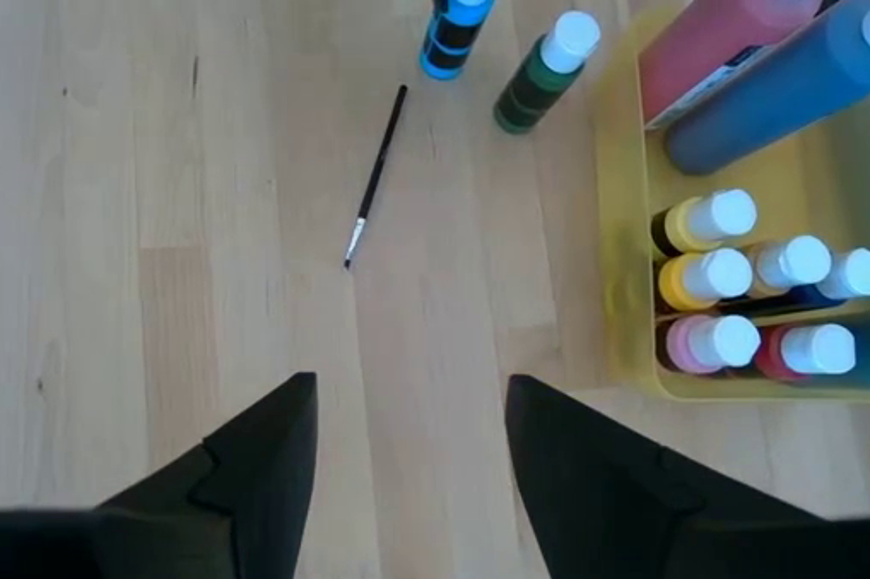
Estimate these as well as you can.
Determine if the end effector, advanced 10 centimetres along its pointing direction, would still be short of the blue bottle at pixel [850, 53].
Yes.

How much lateral travel brings the tool tip in line with the blue bottle at pixel [850, 53], in cm?
right by 23.5

Give me the in-plane correction for aiming the gripper at the white cap at pixel [571, 40]. (in cm)
right by 10.4; up by 8.6

